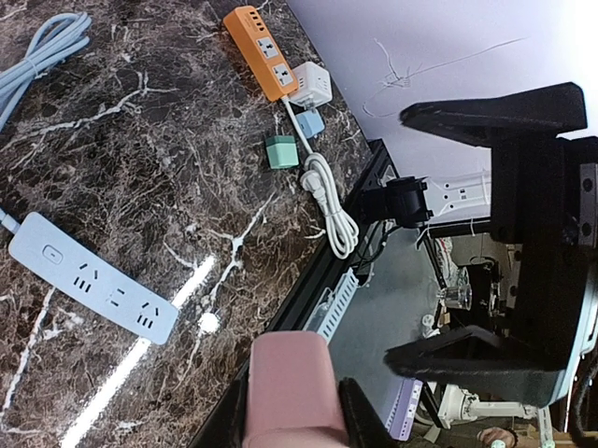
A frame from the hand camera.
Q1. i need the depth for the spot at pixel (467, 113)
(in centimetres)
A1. 9.9 centimetres

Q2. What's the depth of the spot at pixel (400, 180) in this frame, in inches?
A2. 20.7 inches

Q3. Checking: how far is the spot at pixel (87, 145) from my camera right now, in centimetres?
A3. 27.1 centimetres

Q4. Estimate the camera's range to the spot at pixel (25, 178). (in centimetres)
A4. 22.2 centimetres

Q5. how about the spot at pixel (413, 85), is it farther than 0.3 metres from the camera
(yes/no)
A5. yes

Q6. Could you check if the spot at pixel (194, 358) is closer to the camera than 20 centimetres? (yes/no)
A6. no

